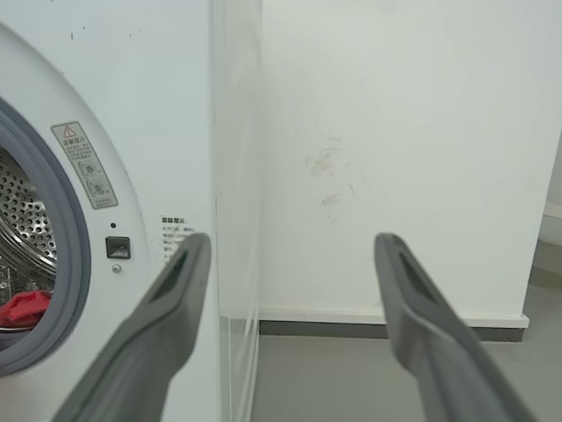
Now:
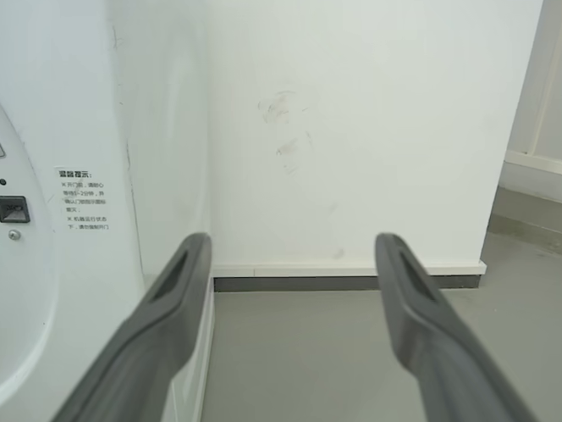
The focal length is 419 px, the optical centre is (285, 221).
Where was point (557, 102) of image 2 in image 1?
out of view
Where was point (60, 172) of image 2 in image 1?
[162, 218]
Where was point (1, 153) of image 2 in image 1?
[115, 202]
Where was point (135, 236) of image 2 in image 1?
[216, 273]
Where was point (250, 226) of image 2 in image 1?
[295, 272]
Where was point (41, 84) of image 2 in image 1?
[155, 150]
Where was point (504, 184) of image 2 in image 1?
[545, 238]
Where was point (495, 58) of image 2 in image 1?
[531, 119]
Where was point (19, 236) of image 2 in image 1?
[120, 270]
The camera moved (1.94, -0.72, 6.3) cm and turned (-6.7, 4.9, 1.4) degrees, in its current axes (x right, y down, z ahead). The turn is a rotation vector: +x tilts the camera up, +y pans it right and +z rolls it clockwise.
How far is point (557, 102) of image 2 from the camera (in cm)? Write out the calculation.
In image 1: out of view, so can't triangulate
Estimated depth ≈ 137.6 cm
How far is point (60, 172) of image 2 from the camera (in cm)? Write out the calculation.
In image 1: (162, 218)
Lens distortion: small
Corrected for the turn = (162, 218) rotated by (6.7, -4.9, -1.4) degrees = (120, 171)
Disparity in x = 120 - 60 = 60 px
Pixels from centre = 120 - 285 = -165 px
Depth = (focal length * move right - pixels from centre * move ahead) / disparity = (419 * 1.94 - (-165) * 6.3) / 60 = (812.86 - (-1039.5)) / 60 = 1852.36 / 60 = 30.9 cm
